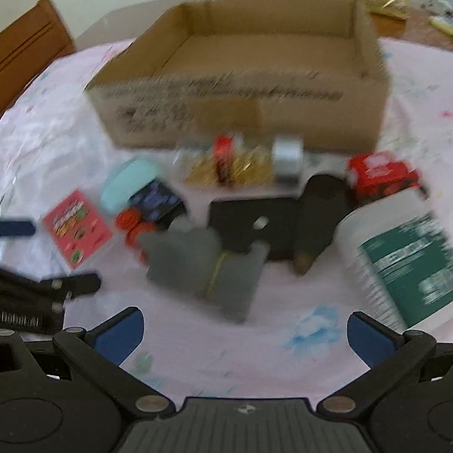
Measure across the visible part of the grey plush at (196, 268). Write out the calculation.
Physical size: about 4.3 cm
Edge pixels: (188, 297), (208, 227)
Size in the image = sqrt((208 - 188)^2 + (297 - 227)^2) = 73 px
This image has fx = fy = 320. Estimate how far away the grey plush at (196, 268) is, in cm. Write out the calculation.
Depth = focal length * physical size / size in the image = 320 * 4.3 / 73 = 18.8 cm
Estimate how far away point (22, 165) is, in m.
0.303
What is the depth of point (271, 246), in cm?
21.0
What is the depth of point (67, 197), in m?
0.255
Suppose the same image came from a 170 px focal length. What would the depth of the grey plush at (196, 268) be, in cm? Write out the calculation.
Depth = focal length * physical size / size in the image = 170 * 4.3 / 73 = 10.0 cm
